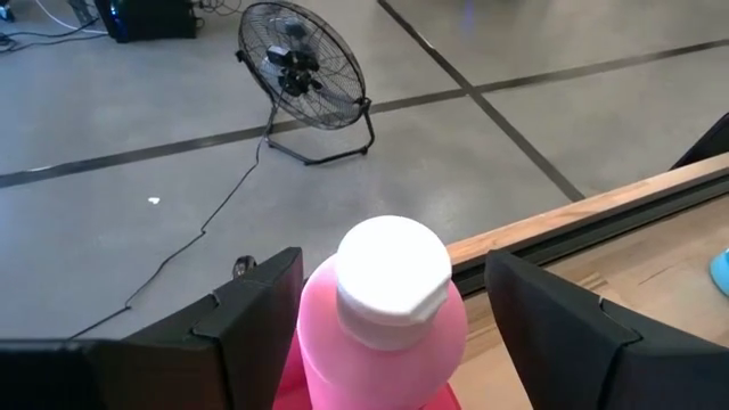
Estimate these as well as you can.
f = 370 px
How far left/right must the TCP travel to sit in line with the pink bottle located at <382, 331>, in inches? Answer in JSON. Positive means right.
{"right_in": -0.3}
